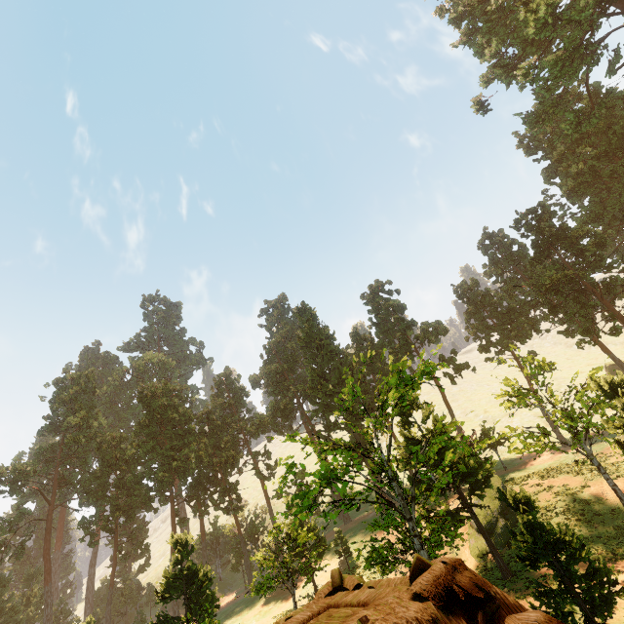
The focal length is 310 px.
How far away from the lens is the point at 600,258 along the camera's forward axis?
30344 millimetres

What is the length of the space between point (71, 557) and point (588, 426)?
96119mm

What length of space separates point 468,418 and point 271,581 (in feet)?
170

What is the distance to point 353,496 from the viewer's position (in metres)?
16.8

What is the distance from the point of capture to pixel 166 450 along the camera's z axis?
134 ft

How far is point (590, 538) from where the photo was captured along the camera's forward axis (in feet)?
64.7

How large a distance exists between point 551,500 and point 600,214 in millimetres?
29722

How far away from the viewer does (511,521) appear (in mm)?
24828

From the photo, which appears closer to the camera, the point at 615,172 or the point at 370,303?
the point at 615,172

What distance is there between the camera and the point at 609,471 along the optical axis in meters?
24.2

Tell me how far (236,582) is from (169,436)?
26.9 meters

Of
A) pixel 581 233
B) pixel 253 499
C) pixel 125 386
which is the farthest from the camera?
pixel 253 499

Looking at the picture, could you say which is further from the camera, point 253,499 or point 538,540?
point 253,499

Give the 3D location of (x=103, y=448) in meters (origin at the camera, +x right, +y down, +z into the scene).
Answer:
(-28.36, 18.53, 42.50)

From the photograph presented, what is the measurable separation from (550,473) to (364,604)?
3300 centimetres

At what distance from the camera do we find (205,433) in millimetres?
47500

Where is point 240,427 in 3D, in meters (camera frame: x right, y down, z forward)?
(-10.83, 17.46, 47.16)

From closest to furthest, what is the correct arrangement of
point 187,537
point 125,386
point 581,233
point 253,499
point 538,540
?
point 538,540
point 187,537
point 581,233
point 125,386
point 253,499

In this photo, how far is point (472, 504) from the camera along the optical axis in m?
23.2

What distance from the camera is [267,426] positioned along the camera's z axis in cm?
4816

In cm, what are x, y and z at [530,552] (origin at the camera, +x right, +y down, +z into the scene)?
(827, 908, 1178)

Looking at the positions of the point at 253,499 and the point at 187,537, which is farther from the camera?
the point at 253,499

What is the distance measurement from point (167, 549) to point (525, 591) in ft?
282
